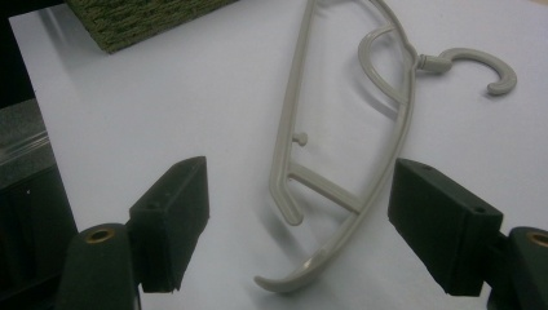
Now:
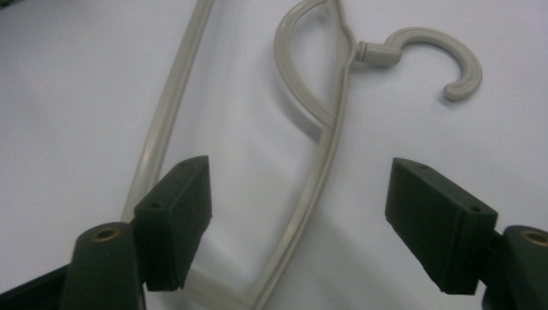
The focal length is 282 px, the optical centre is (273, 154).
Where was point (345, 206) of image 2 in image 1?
[420, 159]
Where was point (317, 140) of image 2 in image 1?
[394, 119]
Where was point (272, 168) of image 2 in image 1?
[362, 135]
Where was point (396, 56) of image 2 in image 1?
[448, 65]
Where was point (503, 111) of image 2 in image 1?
[536, 103]
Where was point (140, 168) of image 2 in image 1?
[266, 133]
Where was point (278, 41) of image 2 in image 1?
[360, 55]
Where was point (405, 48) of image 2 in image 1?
[454, 61]
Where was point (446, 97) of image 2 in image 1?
[489, 93]
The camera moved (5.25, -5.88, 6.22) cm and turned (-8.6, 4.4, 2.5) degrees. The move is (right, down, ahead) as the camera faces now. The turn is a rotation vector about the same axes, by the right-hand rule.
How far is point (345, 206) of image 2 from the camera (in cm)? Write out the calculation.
In image 1: (420, 159)
Lens distortion: small
With the camera's turn undone = (420, 159) rotated by (8.6, -4.4, -2.5) degrees = (394, 111)
Parallax in y = 111 - 206 = -95 px
Pixels from centre = 111 - 154 = -43 px
Depth = (focal length * move down - pixels from centre * move ahead) / parallax = (282 * (-5.88) - (-43) * 6.22) / (-95) = (-1658.16 - (-267.46)) / (-95) = -1390.7 / (-95) = 14.6 cm
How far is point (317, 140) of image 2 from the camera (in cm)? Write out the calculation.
In image 1: (394, 119)
Lens distortion: small
With the camera's turn undone = (394, 119) rotated by (8.6, -4.4, -2.5) degrees = (370, 72)
Parallax in y = 72 - 140 = -68 px
Pixels from centre = 72 - 154 = -82 px
Depth = (focal length * move down - pixels from centre * move ahead) / parallax = (282 * (-5.88) - (-82) * 6.22) / (-68) = (-1658.16 - (-510.04)) / (-68) = -1148.12 / (-68) = 16.9 cm
